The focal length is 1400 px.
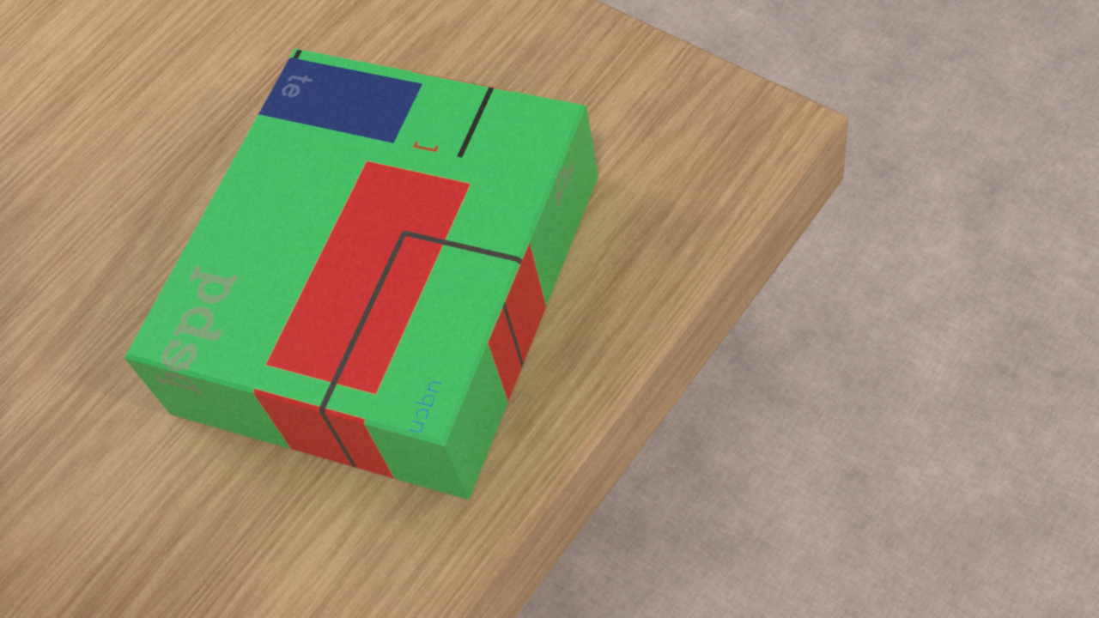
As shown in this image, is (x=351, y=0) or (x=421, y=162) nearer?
(x=421, y=162)

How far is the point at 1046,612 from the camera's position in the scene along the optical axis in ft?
3.874

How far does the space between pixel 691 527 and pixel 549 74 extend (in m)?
0.954

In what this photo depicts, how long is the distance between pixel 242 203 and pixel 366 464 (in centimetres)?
6.3

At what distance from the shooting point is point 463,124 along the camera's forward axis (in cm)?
30.9

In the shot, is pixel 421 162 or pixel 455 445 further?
pixel 421 162

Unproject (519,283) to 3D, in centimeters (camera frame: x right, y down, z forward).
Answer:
(-0.6, -0.5, 29.2)

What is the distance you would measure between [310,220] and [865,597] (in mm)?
999

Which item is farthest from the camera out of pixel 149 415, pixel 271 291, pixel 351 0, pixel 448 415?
pixel 351 0

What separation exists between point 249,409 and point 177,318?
2.5 centimetres

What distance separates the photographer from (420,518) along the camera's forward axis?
29.3cm

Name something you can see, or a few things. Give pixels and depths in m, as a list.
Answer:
- box (373, 269): 0.292 m

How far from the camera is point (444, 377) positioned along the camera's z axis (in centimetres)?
27.7

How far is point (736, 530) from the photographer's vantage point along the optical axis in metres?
1.253

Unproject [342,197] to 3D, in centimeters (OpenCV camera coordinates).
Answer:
(-4.5, -2.4, 30.3)

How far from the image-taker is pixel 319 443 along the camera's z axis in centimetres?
29.4

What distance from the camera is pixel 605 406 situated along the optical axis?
0.986 feet

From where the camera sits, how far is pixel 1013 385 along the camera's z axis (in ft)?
4.231
